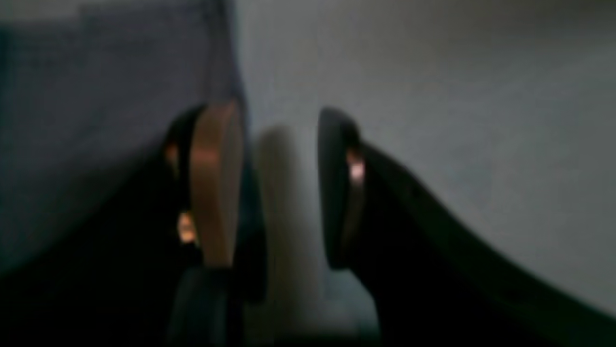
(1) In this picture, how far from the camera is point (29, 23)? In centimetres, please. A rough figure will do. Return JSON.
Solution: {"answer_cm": 17}
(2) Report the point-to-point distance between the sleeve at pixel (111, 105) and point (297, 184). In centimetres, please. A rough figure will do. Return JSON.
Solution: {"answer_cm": 8}
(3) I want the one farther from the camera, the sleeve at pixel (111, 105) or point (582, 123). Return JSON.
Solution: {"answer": "sleeve at pixel (111, 105)"}
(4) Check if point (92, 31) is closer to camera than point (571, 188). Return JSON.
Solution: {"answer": false}
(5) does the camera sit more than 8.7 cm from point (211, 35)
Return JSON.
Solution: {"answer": true}
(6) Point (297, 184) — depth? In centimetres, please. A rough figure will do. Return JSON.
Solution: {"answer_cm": 15}
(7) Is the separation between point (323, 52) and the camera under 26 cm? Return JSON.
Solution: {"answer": true}
